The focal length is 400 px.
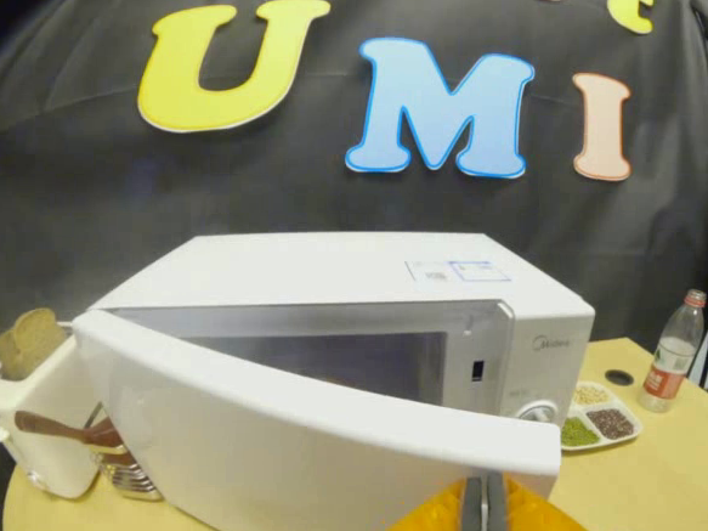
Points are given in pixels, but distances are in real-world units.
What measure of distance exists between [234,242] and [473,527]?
480 mm

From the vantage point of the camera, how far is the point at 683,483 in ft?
0.96

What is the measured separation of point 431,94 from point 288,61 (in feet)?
0.95

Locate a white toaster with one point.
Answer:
[58,397]

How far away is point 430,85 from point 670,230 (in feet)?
2.37

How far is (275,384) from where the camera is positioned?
17.8 cm

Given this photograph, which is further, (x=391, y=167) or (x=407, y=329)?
(x=391, y=167)

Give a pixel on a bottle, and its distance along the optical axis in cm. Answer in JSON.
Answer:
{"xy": [674, 355], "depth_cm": 42.0}

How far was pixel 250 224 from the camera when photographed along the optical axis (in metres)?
0.69

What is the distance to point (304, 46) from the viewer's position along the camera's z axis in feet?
2.10

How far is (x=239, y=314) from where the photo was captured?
28.7cm

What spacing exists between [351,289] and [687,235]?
0.96 meters

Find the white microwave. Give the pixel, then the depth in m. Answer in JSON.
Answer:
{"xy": [385, 282], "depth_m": 0.337}

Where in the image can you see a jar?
[118, 458]

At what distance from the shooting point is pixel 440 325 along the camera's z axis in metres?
0.29

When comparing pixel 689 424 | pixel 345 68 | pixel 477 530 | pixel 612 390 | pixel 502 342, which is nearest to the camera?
pixel 477 530

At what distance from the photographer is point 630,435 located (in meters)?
0.41

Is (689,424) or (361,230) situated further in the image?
(361,230)

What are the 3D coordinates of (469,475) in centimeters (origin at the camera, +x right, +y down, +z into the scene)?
(4.0, 9.3, 12.6)

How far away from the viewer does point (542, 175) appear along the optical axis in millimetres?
731

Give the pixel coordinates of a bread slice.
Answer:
(28, 339)

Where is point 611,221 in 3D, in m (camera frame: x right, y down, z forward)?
(0.585, -0.134, 0.755)
